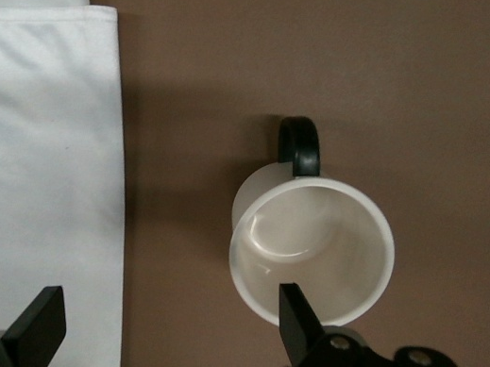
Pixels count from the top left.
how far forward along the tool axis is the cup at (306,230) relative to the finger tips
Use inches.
Something like 5.0 inches.
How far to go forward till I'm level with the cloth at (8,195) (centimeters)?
Still 14.5 centimeters.
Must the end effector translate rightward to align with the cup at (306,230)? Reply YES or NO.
YES
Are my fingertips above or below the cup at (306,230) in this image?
In the image, the fingertips are below the cup at (306,230).
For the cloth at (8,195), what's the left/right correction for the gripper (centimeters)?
For the cloth at (8,195): 14.5 centimeters left.
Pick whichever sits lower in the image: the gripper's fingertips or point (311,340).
Point (311,340) is lower in the image.
